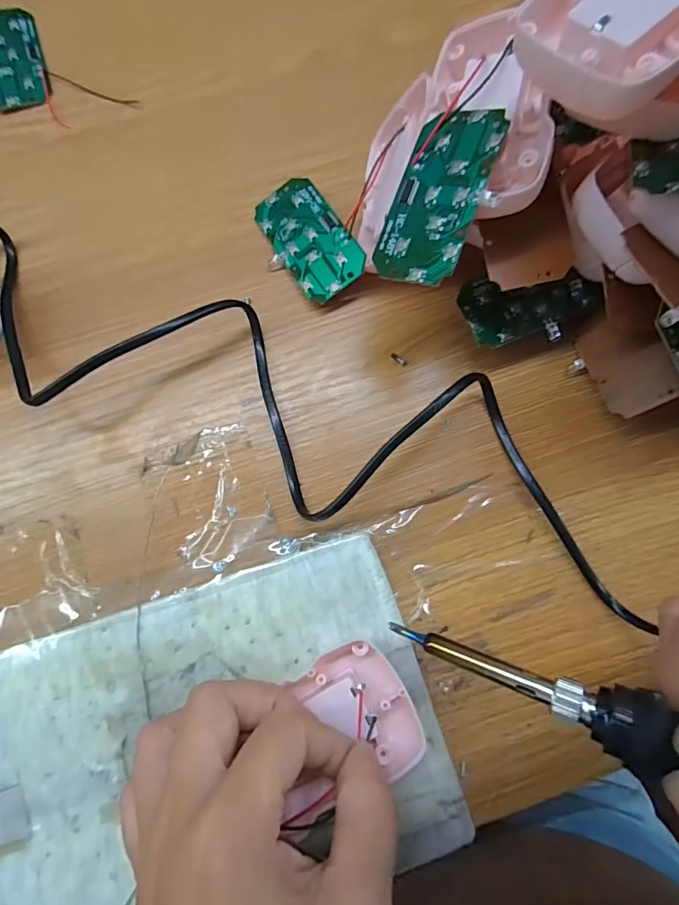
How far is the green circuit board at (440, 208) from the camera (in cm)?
19.3
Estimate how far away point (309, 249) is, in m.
0.255
